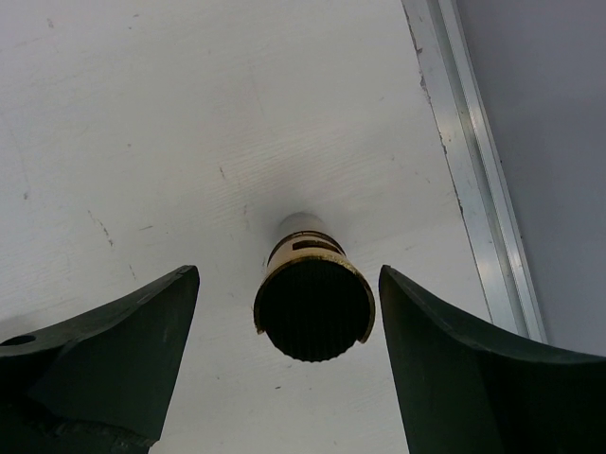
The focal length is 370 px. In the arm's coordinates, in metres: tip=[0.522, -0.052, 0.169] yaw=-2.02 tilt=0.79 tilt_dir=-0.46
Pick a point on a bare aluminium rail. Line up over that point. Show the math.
Bare aluminium rail: pixel (483, 189)
Going straight down, the gripper lands at: (287, 273)
Offset right in the picture: about 0.158 m
Offset up in the picture: about 0.038 m
Picture right, in the arm's axes = (cos(yaw), sin(yaw)) = (cos(-2.02), sin(-2.02)) = (-0.434, -0.901)
Picture up, in the arm's axes = (-sin(yaw), cos(yaw)) = (0.901, -0.434)
Move = offset right * picture right + offset up * picture up = 0.158 * (-0.434, -0.901) + 0.038 * (0.901, -0.434) = (-0.034, -0.159) m
Target = tip + move = (0.522, -0.052) + (-0.034, -0.159) = (0.488, -0.211) m
Distance to move = sqrt((-0.034)^2 + (-0.159)^2) = 0.163 m
Lined up before the move (within 0.02 m)? 0.163 >= 0.02, so no
